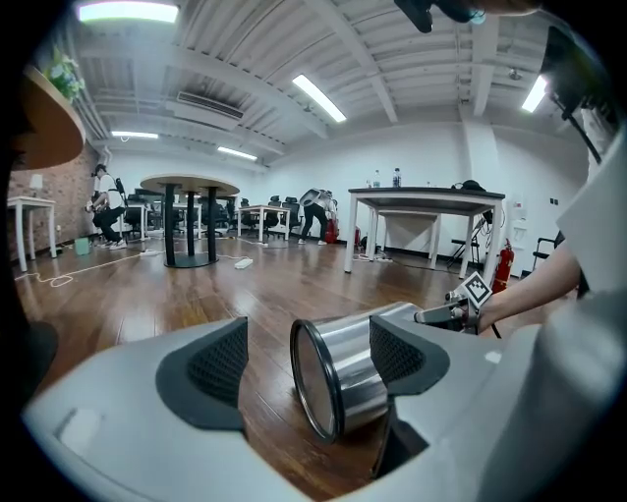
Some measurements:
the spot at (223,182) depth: 1045 mm.
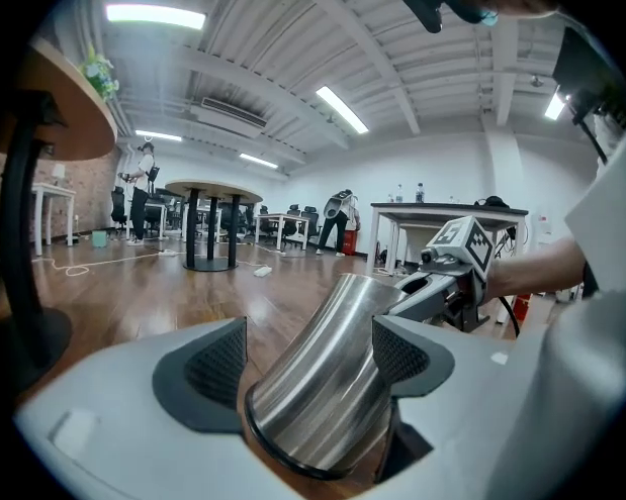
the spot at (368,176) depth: 3175 mm.
